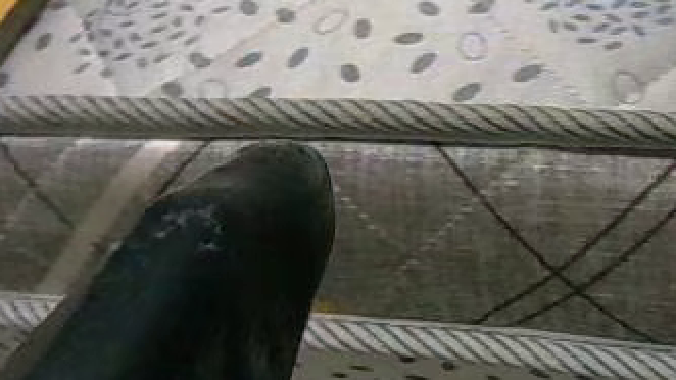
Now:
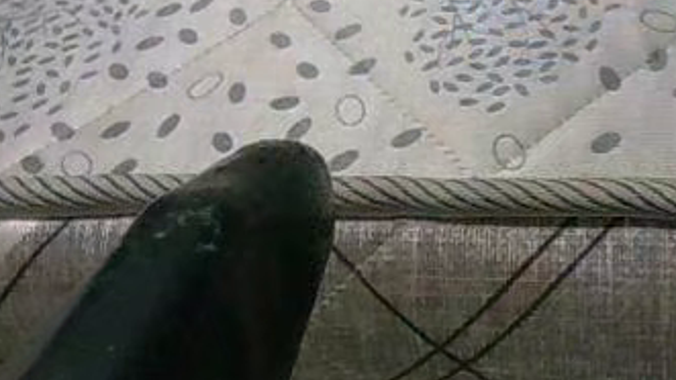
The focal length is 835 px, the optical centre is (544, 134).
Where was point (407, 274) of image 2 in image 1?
[529, 200]
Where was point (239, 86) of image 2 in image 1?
[365, 23]
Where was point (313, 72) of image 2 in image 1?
[434, 10]
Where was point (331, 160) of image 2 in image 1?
[455, 93]
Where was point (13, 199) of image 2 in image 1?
[159, 118]
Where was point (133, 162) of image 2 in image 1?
[267, 89]
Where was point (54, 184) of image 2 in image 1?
[198, 105]
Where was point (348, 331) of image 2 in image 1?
[468, 254]
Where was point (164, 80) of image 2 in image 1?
[292, 16]
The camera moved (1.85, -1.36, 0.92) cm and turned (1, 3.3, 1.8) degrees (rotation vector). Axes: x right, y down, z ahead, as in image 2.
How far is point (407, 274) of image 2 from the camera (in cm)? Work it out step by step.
Match in image 1: (529, 200)
Lens distortion: small
Without the rotation = (529, 200) rotated by (-1, -3.3, -1.8) degrees = (483, 216)
Parallax in x = 483 − 407 = 76 px
Pixels from centre = 483 − 544 = -61 px
Depth = (focal length × move right − pixels from centre × move ahead) / parallax = (835 × 1.85 − (-61) × 0.92) / 76 = (1544.75 − (-56.12)) / 76 = 1600.87 / 76 = 21.1 cm
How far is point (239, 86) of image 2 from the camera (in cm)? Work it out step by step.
Match in image 1: (365, 23)
Lens distortion: small
Without the rotation = (365, 23) rotated by (-1, -3.3, -1.8) degrees = (311, 43)
Parallax in x = 311 − 239 = 72 px
Pixels from centre = 311 − 544 = -233 px
Depth = (focal length × move right − pixels from centre × move ahead) / parallax = (835 × 1.85 − (-233) × 0.92) / 72 = (1544.75 − (-214.36)) / 72 = 1759.11 / 72 = 24.4 cm
